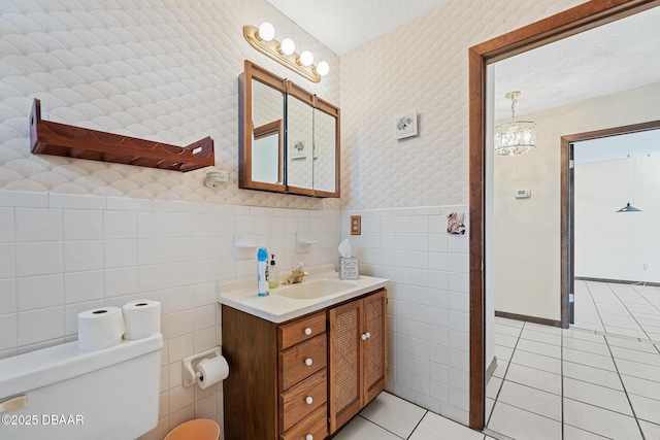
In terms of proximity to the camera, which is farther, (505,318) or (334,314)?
(505,318)

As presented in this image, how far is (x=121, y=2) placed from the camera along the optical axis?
1.15 metres

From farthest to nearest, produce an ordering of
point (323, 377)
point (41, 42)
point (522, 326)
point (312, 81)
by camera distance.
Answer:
1. point (522, 326)
2. point (312, 81)
3. point (323, 377)
4. point (41, 42)

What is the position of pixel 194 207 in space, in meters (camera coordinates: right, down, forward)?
(-0.67, -0.06, 1.36)

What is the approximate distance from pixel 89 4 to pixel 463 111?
6.00ft

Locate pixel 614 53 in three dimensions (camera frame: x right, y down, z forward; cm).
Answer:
(225, -132, 219)

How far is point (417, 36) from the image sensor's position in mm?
1839

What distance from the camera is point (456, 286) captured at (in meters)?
1.67

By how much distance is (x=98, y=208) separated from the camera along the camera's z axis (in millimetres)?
1088

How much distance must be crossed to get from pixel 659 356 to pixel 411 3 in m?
3.50

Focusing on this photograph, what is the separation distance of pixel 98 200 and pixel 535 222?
395cm

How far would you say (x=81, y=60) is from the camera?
1056 mm

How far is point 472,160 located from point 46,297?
2.02 m

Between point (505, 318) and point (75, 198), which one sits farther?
point (505, 318)

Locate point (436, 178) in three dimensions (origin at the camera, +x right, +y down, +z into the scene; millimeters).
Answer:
(676, -261, 1753)

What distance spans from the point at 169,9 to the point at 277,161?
86 centimetres

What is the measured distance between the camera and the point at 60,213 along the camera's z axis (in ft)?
3.30

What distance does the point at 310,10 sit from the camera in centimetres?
179

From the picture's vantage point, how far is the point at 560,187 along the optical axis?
3066 mm

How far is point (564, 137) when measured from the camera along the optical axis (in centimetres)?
308

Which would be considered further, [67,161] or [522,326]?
[522,326]

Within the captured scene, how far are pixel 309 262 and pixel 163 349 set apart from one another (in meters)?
0.98

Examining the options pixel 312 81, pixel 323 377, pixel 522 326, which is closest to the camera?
pixel 323 377
